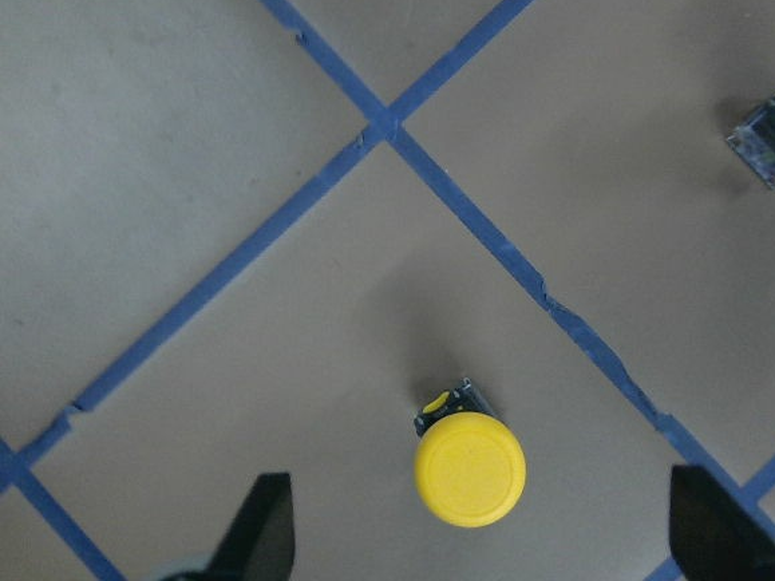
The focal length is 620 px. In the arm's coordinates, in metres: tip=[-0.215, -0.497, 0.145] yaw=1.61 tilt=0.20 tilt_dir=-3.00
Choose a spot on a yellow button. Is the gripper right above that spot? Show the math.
Yellow button: at (469, 471)
Going straight down, the gripper lands at: (467, 428)
Gap right in the picture: about 0.000 m
Gap up in the picture: about -0.016 m
Picture right, in the arm's axes = (cos(yaw), sin(yaw)) = (cos(1.61), sin(1.61)) = (-0.039, 0.999)
Picture up, in the arm's axes = (-sin(yaw), cos(yaw)) = (-0.999, -0.039)
Move = gap right * picture right + gap up * picture up = 0.000 * (-0.039, 0.999) + (-0.016) * (-0.999, -0.039) = (0.016, 0.001) m
Goal = tip + move = (-0.215, -0.497) + (0.016, 0.001) = (-0.199, -0.496) m
Length of the move = sqrt(0.016^2 + 0.001^2) = 0.016 m
Lined up (within 0.02 m)? 0.016 < 0.02, so yes
